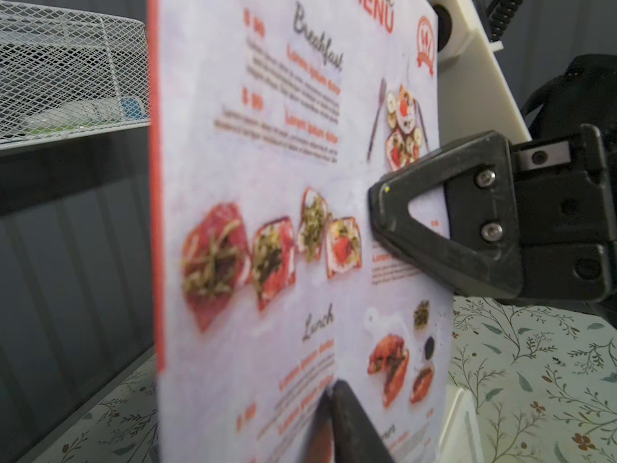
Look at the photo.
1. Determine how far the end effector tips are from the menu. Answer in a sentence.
The straight-line distance between the gripper tips and the menu is 9.5 centimeters.
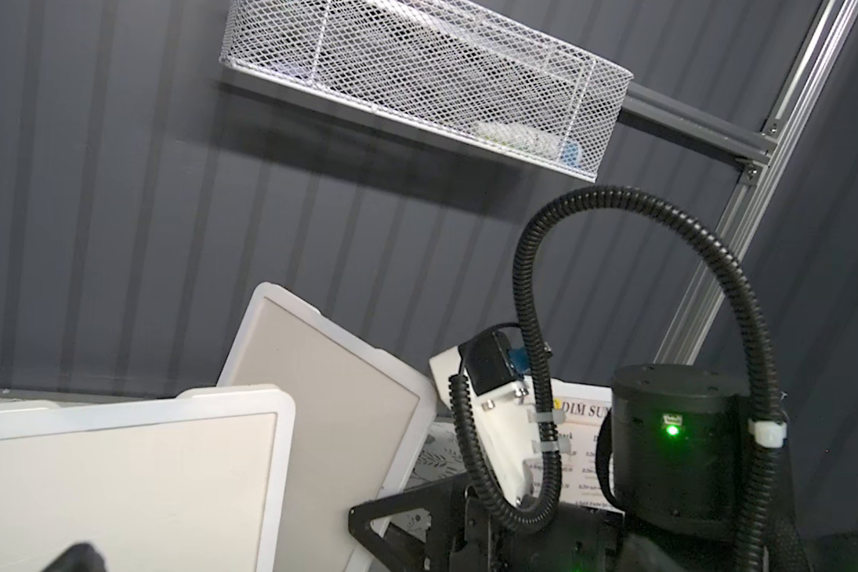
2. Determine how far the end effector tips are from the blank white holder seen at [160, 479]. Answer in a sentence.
The straight-line distance between the gripper tips and the blank white holder seen at [160, 479] is 16.6 centimeters.
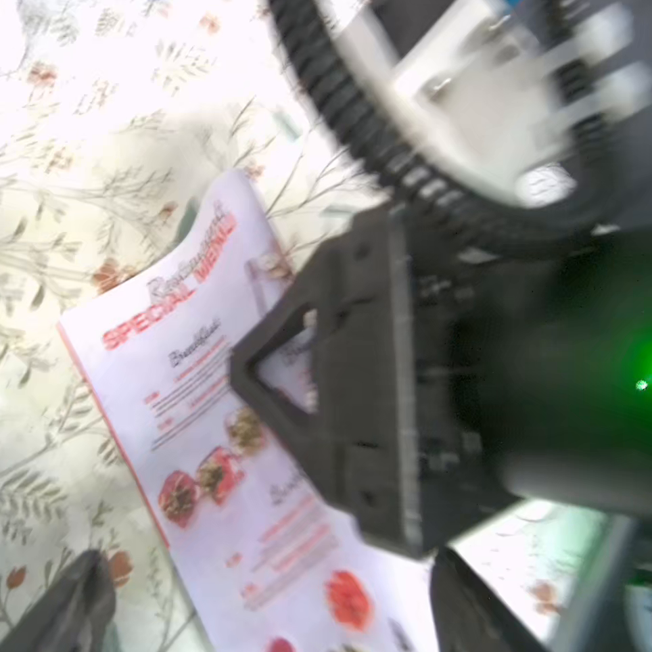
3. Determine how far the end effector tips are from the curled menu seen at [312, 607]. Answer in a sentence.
The straight-line distance between the gripper tips and the curled menu seen at [312, 607] is 11.0 centimeters.
